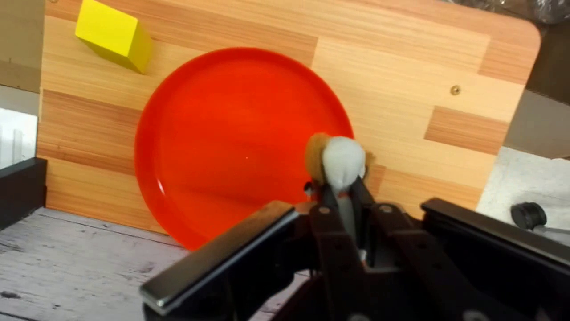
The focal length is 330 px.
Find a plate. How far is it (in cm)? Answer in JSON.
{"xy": [236, 110], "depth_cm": 28.4}
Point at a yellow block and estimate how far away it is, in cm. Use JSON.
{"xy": [111, 31], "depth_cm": 23.7}
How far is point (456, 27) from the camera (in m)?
0.266
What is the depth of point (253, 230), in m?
0.111
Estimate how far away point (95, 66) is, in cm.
28.4
